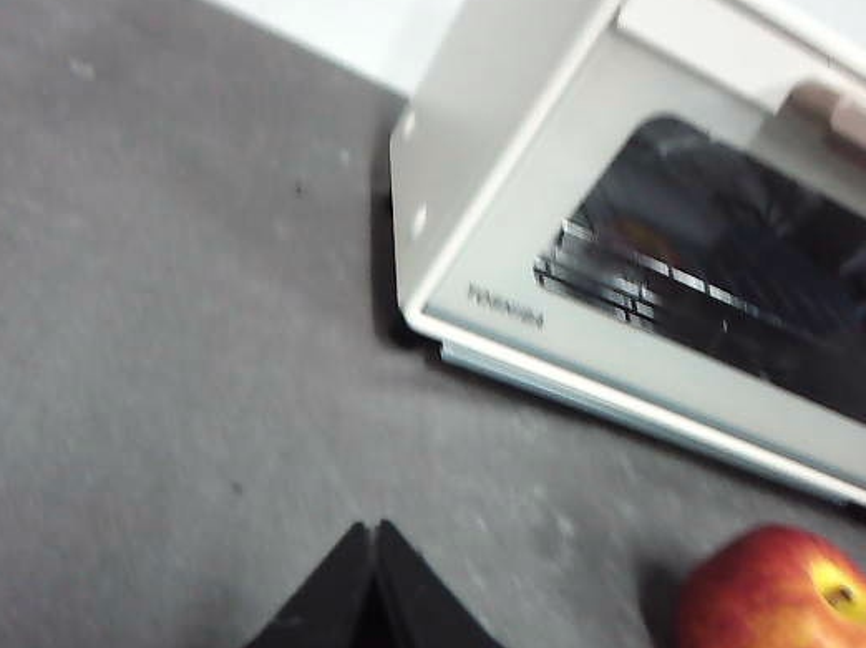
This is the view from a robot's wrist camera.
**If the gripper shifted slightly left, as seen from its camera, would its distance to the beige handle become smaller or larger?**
larger

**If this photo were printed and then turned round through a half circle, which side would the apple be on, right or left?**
left

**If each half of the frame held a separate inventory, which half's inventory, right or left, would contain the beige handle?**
right

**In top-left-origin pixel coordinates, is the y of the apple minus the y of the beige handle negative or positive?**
positive

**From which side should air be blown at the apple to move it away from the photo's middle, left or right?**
left

